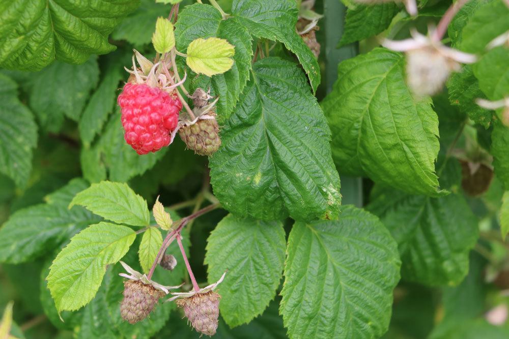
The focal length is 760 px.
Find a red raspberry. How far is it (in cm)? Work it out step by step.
Location: (148, 116)
Edge pixels: (142, 84), (154, 151)
Size in the image = √((154 - 142)² + (151 - 84)²) = 68 px
Real size ≈ 2.1 cm
Depth = focal length × real size / size in the image = 760 × 2.1 / 68 = 23.5 cm
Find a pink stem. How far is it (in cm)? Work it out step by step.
Location: (187, 263)
Edge pixels: (177, 234), (197, 291)
Size in the image = √((197 - 177)² + (291 - 234)²) = 60 px
Real size ≈ 1.9 cm
Depth = focal length × real size / size in the image = 760 × 1.9 / 60 = 24.1 cm
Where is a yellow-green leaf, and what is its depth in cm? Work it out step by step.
Location: (210, 56)
Edge pixels: (187, 56), (234, 53)
Size in the image = √((234 - 187)² + (56 - 53)²) = 47 px
Real size ≈ 1.5 cm
Depth = focal length × real size / size in the image = 760 × 1.5 / 47 = 24.3 cm
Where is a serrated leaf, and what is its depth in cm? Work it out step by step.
Location: (277, 150)
Edge pixels: (271, 57), (281, 217)
Size in the image = √((281 - 271)² + (217 - 57)²) = 160 px
Real size ≈ 5.4 cm
Depth = focal length × real size / size in the image = 760 × 5.4 / 160 = 25.6 cm
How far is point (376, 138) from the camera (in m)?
0.267
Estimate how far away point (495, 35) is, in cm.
21.1
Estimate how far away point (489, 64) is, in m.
0.211
